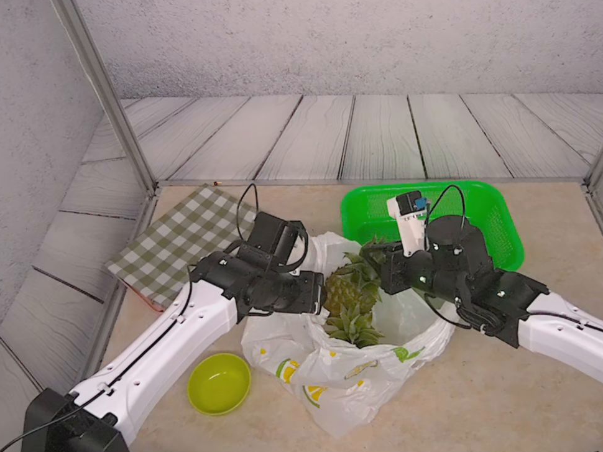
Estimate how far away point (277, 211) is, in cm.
117.5
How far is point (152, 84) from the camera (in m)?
1.056
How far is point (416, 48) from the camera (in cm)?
100.0
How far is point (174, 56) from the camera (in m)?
1.003
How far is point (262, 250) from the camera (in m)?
0.627
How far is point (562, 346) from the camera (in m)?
0.519
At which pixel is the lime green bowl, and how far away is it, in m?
(219, 385), 0.863 m
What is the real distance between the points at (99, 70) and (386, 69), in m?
0.617
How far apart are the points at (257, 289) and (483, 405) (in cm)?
52.9
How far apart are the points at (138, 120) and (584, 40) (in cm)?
101.7
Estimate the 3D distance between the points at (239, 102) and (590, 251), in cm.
89.1
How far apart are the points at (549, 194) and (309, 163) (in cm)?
62.9
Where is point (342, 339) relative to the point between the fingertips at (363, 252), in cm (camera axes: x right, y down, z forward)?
-3.4, 13.4, -3.9
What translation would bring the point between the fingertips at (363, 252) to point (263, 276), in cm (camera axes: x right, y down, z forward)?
-13.2, 1.7, -17.6
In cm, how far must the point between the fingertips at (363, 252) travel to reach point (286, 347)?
22.6
